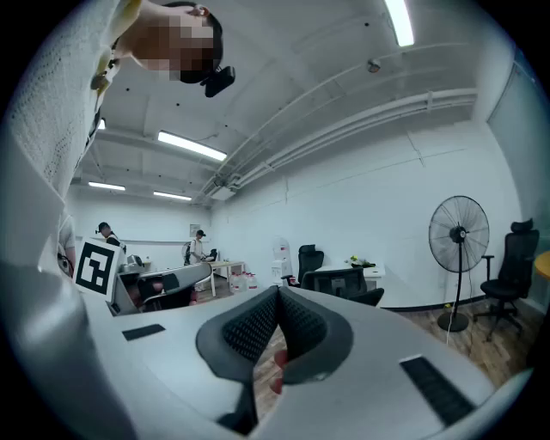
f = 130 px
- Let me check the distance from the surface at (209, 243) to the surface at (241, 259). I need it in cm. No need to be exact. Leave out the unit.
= 302
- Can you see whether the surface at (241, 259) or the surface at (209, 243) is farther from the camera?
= surface at (209, 243)
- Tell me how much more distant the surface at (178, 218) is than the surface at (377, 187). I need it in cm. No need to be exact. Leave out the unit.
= 355
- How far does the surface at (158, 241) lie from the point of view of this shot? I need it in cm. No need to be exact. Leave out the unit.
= 457
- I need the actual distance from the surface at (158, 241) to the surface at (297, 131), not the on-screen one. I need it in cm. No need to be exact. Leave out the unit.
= 671
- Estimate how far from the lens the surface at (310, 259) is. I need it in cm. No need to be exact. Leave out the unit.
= 244
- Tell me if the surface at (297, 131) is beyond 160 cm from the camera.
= yep
